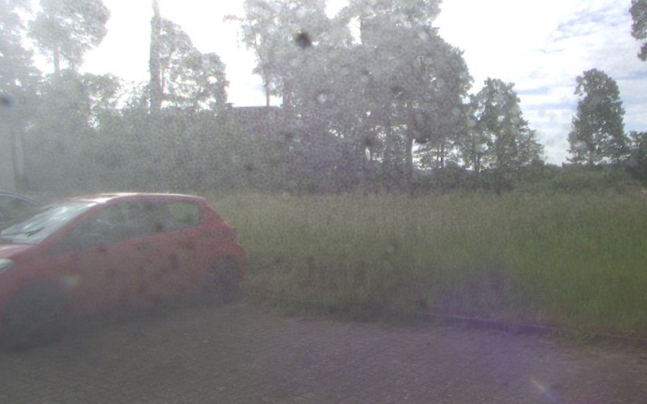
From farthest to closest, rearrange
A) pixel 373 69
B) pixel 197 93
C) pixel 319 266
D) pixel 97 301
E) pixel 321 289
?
pixel 197 93, pixel 373 69, pixel 319 266, pixel 321 289, pixel 97 301

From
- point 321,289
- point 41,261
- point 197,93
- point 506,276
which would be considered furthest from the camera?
point 197,93

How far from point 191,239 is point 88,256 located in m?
1.41

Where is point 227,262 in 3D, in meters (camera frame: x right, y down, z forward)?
(-1.28, 0.79, 8.28)

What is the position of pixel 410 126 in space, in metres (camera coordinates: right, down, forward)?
(7.74, -6.42, 52.29)

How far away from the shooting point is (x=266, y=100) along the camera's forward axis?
61513mm

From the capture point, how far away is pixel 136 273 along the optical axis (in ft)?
23.6

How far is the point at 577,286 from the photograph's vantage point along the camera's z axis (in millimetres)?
6649

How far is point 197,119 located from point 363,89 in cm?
2253

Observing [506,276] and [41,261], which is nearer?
[41,261]

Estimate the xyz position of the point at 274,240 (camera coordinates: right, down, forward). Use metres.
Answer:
(-0.84, 0.65, 10.55)

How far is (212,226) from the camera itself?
8.21m

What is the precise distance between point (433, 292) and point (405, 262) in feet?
2.32

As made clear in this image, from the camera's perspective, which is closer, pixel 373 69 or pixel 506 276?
pixel 506 276

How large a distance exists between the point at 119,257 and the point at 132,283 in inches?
13.8

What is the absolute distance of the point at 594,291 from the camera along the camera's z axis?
648 centimetres

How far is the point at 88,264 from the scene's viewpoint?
673 centimetres

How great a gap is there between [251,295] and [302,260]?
1312 millimetres

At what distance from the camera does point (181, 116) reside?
77283 millimetres

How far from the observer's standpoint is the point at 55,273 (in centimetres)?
645

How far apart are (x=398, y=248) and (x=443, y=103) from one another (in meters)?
44.5

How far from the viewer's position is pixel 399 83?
56317mm

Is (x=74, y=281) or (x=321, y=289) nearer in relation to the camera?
(x=74, y=281)
